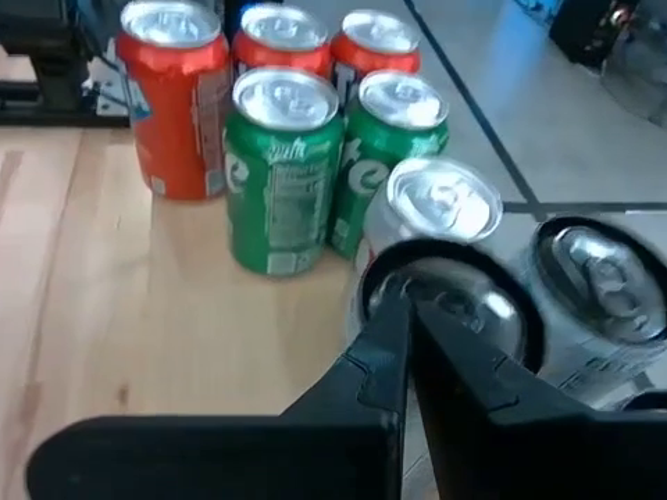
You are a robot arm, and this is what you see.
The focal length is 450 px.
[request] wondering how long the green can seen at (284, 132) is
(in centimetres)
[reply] 12.5
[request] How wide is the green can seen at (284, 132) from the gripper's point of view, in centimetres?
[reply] 5.8
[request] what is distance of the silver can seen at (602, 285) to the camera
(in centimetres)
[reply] 14.2
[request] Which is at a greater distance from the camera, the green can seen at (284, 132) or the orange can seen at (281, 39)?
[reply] orange can
